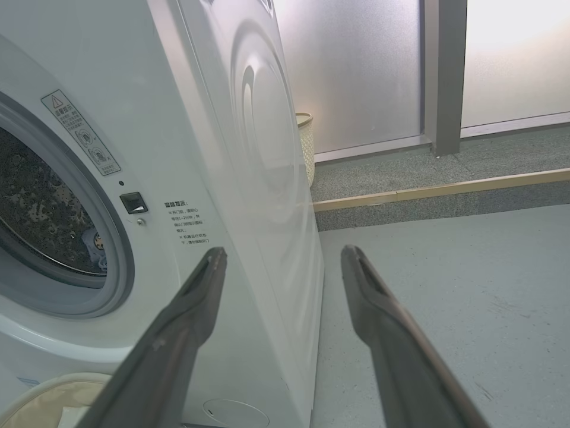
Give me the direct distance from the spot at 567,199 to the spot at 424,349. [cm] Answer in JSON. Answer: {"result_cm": 114.6}
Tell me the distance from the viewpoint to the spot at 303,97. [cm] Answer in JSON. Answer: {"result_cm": 113.5}
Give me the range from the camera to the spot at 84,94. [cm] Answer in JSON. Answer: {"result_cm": 23.2}
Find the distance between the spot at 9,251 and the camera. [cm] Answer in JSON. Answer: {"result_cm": 46.4}
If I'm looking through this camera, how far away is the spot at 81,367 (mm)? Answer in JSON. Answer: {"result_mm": 470}
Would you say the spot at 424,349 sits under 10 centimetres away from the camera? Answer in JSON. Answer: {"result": true}
